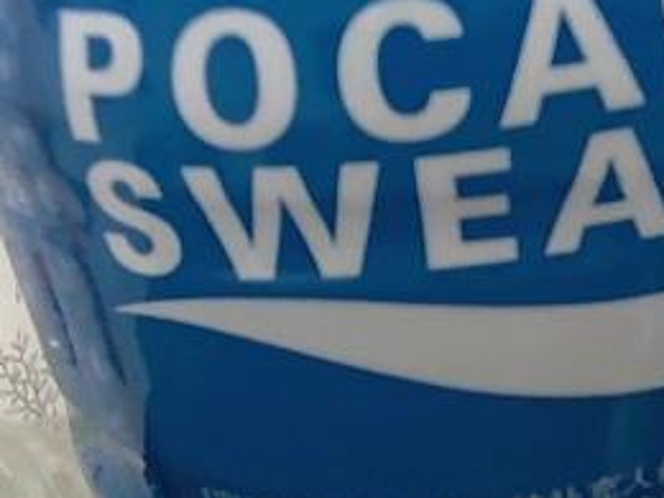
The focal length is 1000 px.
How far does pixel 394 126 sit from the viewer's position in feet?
0.180

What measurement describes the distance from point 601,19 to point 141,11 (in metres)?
0.025

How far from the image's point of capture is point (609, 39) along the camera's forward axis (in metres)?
0.053

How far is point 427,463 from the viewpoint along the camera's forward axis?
0.060 m

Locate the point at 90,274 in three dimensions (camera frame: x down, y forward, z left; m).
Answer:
(0.002, 0.065, 0.015)

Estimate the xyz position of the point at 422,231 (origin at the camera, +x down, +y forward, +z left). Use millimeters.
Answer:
(-1, 56, -5)

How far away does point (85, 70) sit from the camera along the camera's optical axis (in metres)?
0.059

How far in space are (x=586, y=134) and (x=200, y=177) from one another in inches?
0.85

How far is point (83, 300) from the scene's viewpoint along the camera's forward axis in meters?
0.066

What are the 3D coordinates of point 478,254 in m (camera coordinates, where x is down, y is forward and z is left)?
(0.000, 0.056, -0.008)

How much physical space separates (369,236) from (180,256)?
1.2 centimetres

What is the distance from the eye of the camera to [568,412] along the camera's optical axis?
0.059 meters

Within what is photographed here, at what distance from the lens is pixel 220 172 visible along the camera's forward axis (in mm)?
58

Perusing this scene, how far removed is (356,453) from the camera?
61 mm

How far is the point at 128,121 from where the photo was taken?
5.9 centimetres
